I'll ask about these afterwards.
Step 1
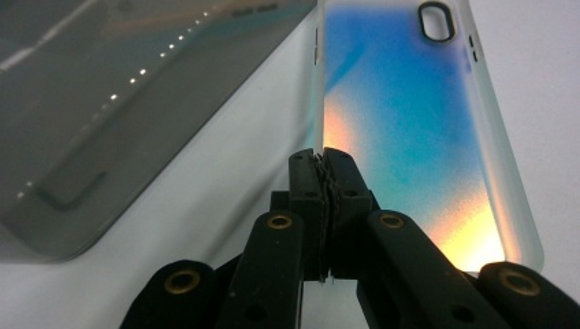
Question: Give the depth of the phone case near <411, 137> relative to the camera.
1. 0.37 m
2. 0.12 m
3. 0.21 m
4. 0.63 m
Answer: 2.

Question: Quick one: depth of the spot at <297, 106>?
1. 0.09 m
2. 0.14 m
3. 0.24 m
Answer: 2.

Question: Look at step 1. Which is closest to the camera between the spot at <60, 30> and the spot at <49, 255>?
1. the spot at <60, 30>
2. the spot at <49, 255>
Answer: 2.

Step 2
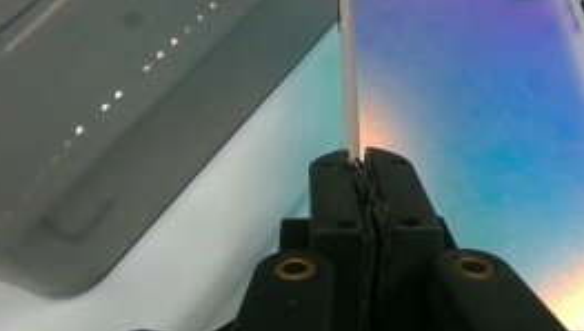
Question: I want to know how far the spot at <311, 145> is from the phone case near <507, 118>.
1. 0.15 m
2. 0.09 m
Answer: 2.

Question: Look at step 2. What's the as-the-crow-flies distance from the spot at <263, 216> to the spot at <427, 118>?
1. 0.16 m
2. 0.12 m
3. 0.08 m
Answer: 3.

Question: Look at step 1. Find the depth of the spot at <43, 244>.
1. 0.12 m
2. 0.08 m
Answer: 1.

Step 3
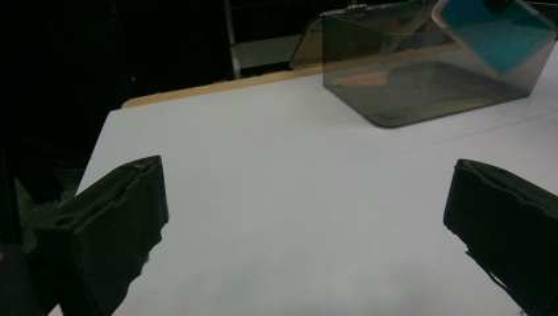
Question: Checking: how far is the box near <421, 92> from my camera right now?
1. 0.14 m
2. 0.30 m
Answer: 2.

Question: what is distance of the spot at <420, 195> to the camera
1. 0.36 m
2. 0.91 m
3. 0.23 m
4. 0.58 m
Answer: 3.

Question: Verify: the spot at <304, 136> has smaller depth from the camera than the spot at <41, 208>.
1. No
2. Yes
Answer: 2.

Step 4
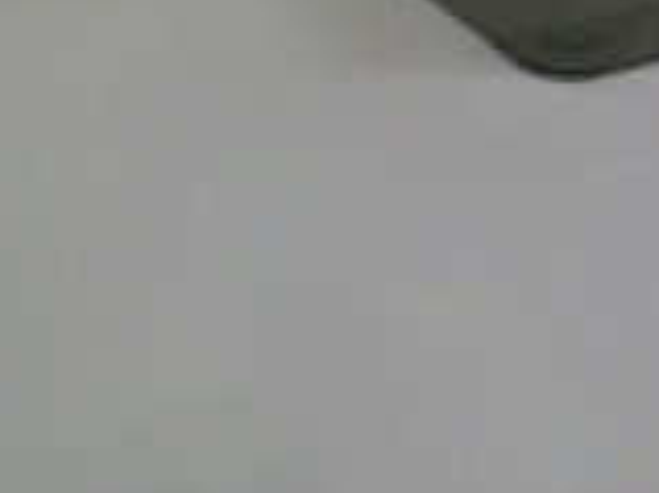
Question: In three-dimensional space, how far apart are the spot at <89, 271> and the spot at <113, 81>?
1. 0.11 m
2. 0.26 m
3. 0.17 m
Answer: 1.

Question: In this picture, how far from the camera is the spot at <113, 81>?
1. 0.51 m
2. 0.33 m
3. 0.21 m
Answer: 2.

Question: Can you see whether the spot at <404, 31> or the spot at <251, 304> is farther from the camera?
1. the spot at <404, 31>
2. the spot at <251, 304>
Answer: 1.

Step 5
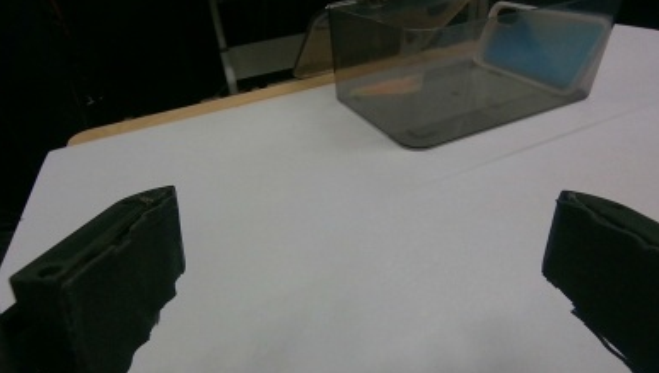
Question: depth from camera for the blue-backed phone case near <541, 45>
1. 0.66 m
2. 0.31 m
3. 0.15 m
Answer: 2.

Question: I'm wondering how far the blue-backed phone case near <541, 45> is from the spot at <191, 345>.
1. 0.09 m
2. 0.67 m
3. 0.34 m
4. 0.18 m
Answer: 3.

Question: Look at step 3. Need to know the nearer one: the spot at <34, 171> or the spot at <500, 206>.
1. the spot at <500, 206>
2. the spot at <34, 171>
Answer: 1.

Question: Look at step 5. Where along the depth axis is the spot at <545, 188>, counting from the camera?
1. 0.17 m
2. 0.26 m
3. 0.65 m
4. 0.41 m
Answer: 2.

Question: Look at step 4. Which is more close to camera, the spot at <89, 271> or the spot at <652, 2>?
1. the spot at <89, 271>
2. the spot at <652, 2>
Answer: 1.

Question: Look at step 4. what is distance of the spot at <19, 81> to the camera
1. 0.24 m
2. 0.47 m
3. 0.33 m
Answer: 3.

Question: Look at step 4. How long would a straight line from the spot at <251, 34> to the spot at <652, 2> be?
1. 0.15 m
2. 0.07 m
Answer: 1.

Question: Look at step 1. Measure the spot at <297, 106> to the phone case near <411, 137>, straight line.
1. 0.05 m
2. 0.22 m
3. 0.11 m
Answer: 1.

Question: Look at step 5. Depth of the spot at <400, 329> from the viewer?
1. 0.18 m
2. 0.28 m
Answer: 1.

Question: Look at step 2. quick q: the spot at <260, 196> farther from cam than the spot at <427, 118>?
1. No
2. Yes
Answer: 2.

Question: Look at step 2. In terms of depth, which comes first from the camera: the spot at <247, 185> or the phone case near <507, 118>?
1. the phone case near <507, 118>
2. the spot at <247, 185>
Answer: 1.

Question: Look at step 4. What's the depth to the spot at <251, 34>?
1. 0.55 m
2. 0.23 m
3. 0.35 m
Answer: 3.

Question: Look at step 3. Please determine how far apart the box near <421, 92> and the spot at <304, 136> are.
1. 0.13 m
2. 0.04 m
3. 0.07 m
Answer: 1.

